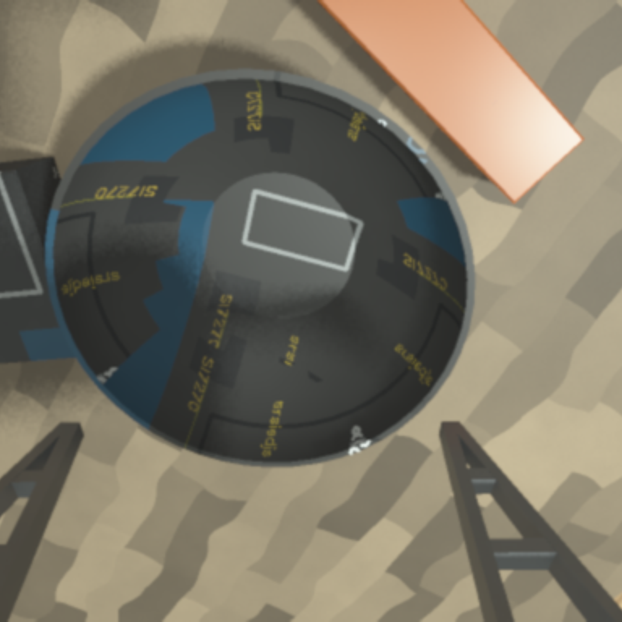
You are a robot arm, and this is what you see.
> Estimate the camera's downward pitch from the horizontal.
roughly 64 deg
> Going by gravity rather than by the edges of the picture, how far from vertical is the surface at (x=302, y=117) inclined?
roughly 36 deg
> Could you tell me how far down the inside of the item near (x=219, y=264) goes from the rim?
roughly 4.4 centimeters
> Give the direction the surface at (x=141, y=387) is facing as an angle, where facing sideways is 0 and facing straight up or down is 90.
roughly 23 deg
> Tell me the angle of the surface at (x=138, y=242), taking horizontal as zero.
roughly 49 deg
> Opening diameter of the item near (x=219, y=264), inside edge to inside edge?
roughly 11.5 centimeters
